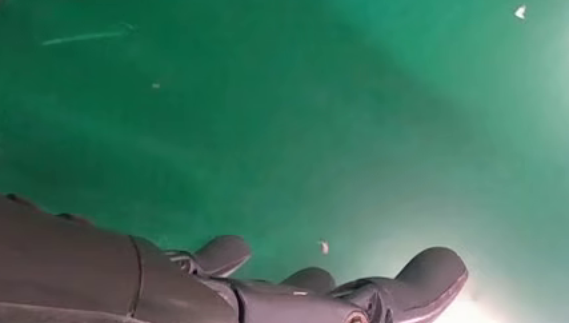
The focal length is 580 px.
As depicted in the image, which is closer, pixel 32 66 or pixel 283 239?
pixel 32 66

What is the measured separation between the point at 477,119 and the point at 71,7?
0.492ft

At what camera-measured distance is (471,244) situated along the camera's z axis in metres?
0.259

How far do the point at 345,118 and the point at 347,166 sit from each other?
0.067 ft

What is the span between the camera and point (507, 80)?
0.213 meters

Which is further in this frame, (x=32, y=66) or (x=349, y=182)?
(x=349, y=182)

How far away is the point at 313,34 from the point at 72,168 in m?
0.079

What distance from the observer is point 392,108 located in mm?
198

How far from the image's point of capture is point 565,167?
0.258 meters

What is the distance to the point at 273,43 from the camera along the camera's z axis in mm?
167

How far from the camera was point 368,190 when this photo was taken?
0.214 metres

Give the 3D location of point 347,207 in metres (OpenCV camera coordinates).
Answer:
(0.024, 0.017, 0.215)

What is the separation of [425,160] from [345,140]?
0.131 ft

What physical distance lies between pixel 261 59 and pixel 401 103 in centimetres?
5.7

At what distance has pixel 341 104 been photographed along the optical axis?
7.42 inches

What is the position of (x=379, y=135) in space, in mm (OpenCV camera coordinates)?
(34, -9, 202)

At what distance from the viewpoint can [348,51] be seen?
0.583ft

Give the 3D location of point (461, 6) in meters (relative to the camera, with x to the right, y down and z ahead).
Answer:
(0.059, -0.052, 0.186)

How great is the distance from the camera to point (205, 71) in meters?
0.163

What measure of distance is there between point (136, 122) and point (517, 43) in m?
0.137
